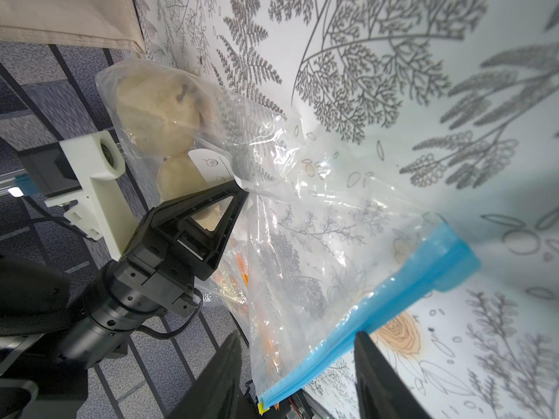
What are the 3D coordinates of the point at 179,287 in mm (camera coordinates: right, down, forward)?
(-79, 58, 191)

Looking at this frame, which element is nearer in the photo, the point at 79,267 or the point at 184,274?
the point at 184,274

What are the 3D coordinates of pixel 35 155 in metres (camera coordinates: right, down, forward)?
(-0.164, -0.034, 0.170)

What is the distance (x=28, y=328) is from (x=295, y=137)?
233 mm

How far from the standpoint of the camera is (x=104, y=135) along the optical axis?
0.189m

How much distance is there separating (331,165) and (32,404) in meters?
0.280

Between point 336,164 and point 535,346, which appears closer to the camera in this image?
point 535,346

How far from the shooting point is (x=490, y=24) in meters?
0.054

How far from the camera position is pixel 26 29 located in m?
0.288

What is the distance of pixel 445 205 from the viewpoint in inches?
3.12

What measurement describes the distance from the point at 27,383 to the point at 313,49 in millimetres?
294

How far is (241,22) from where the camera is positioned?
13.7 cm

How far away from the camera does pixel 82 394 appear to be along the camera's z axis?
215 millimetres

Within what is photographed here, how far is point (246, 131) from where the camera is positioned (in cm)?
18.3

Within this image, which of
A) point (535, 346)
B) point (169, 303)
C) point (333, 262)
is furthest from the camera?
point (169, 303)

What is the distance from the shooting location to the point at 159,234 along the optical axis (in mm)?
197

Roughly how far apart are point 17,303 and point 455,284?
0.273 meters
